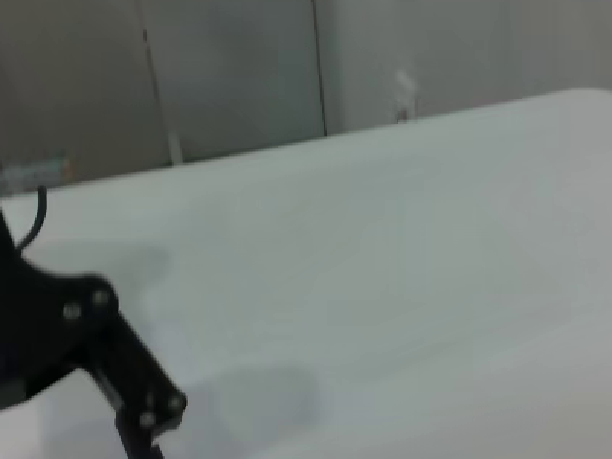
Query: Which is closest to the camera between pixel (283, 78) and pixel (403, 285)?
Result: pixel (403, 285)
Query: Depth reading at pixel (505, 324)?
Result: 48.1 cm
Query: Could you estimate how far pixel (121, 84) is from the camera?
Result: 167.8 cm
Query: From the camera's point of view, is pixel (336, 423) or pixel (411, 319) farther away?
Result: pixel (411, 319)
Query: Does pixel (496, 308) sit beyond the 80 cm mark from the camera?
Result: no
